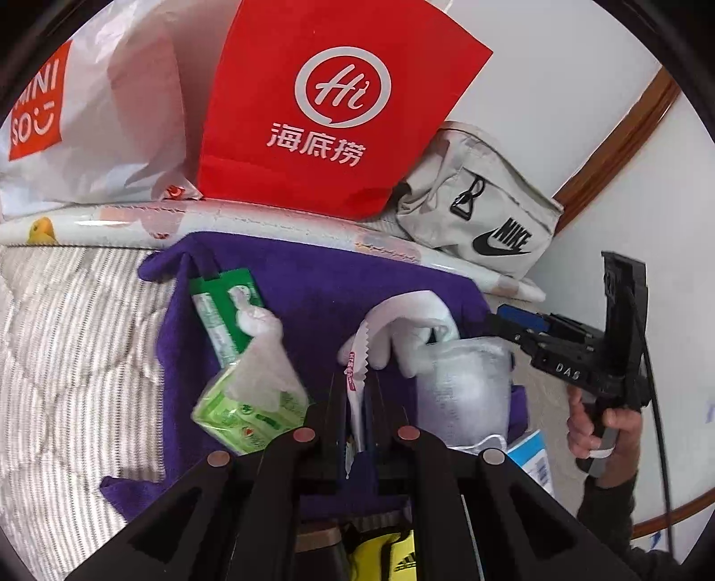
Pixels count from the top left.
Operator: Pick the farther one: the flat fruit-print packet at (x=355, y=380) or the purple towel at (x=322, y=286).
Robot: the purple towel
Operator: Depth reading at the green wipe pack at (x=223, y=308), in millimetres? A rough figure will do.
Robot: roughly 188 mm
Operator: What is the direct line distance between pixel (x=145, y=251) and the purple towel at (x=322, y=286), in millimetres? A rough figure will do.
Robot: roughly 173 mm
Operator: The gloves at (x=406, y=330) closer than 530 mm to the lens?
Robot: yes
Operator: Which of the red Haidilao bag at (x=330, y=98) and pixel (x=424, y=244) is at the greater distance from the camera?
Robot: pixel (x=424, y=244)
